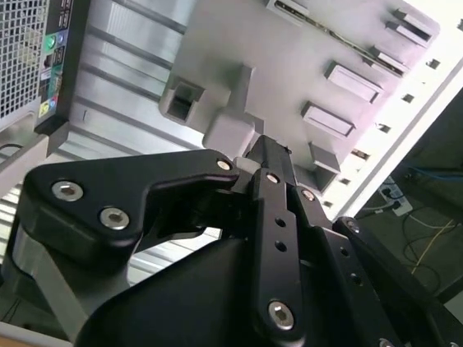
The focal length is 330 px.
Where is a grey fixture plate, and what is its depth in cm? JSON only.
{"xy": [233, 30], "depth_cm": 31.2}
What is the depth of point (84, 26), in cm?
30.5
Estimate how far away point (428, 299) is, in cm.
9.7
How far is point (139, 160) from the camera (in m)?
0.096
